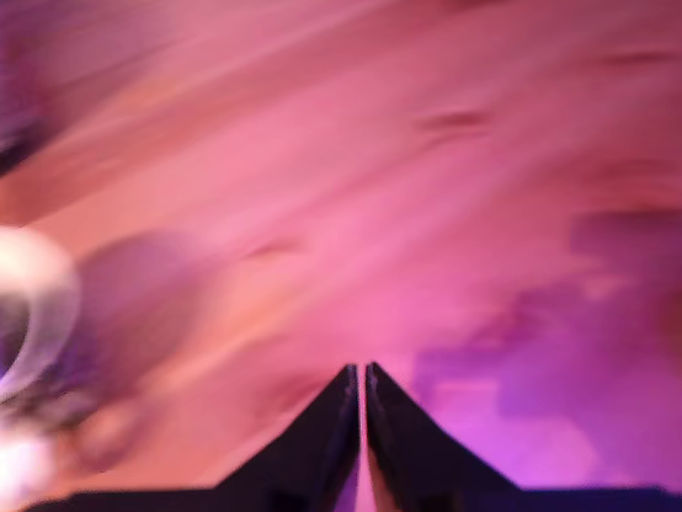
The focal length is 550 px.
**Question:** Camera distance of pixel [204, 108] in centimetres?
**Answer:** 40.0 cm

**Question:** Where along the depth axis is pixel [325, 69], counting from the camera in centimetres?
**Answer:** 42.5 cm

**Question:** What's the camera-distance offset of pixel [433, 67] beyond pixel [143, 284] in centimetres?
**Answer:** 10.1 cm

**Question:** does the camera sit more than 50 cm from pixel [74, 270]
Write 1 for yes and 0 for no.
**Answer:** 0

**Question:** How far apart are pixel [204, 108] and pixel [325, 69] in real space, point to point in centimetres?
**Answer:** 9.7 cm

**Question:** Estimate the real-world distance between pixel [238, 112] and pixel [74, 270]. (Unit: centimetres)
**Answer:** 15.6 cm

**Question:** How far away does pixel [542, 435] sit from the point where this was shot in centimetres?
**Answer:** 29.6 cm

